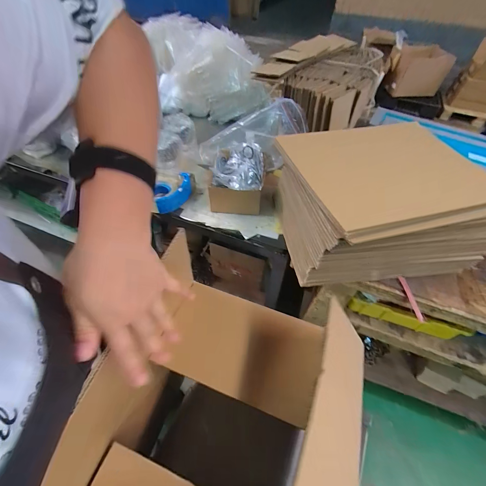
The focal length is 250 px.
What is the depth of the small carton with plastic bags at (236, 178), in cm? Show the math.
Endpoints: (238, 143), (238, 214)
Physical span ≈ 21.7 cm
Span in pixels = 214 − 143 = 71 px
Distance = focal length × physical span ÷ span in pixels = 250 × 21.7 ÷ 71 = 76.4 cm
